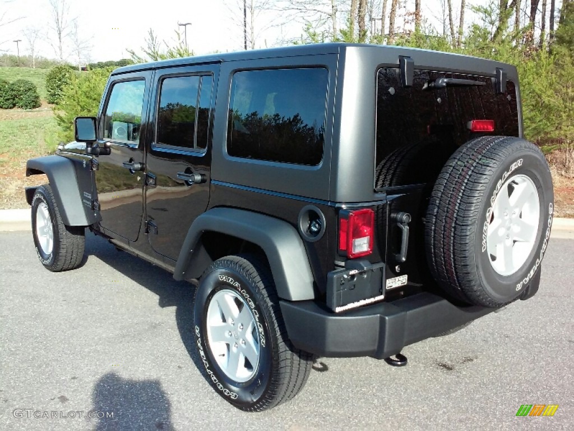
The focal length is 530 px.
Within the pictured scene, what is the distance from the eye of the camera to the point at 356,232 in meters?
2.40

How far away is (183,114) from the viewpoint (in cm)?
342

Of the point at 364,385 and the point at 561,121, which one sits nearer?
the point at 364,385

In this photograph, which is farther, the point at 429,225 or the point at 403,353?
the point at 403,353

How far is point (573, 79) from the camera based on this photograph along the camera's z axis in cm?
938

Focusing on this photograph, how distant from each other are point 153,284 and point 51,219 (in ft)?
3.80

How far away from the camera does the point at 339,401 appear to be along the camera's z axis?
3.02m

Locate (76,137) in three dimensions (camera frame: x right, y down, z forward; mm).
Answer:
(-1692, -629, 4277)

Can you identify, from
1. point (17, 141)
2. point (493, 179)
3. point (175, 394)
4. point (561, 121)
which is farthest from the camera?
point (17, 141)

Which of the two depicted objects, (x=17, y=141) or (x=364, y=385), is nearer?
(x=364, y=385)

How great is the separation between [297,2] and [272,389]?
15759 millimetres

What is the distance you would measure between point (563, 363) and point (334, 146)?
7.53 feet

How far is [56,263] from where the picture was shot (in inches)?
203

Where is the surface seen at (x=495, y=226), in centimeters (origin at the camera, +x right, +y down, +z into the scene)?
(102, 5, 259)

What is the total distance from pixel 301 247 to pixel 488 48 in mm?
7897

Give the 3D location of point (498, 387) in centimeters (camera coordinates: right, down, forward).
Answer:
(126, 103, 318)

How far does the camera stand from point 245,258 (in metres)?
2.83

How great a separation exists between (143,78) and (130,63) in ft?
32.9

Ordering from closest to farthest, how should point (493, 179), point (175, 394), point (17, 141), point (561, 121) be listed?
1. point (493, 179)
2. point (175, 394)
3. point (561, 121)
4. point (17, 141)

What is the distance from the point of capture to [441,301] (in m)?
2.66

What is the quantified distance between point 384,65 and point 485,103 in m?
0.89

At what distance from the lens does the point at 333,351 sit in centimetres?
242

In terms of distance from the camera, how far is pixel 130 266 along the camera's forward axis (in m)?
5.53
